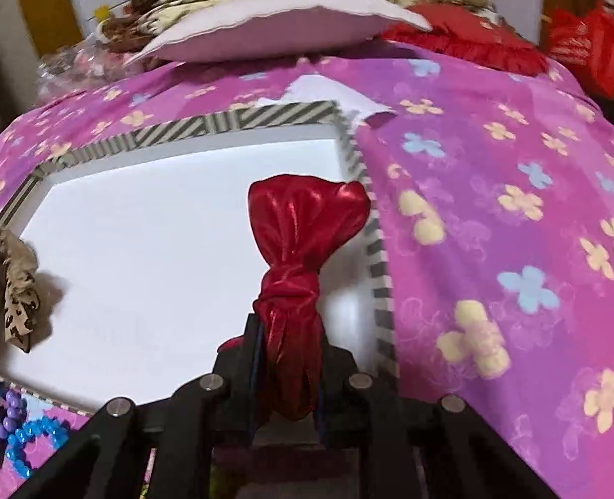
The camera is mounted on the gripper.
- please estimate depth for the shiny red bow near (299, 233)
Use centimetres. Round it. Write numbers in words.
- Twelve centimetres
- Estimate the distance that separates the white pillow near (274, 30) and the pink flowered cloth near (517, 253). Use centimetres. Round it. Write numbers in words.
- Thirty-eight centimetres
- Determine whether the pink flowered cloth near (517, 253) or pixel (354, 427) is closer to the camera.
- Pixel (354, 427)
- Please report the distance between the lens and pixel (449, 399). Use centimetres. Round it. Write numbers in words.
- Seven centimetres
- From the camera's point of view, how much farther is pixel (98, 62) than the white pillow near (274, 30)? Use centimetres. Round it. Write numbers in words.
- Twenty-eight centimetres
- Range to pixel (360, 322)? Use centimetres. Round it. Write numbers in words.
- Fourteen centimetres
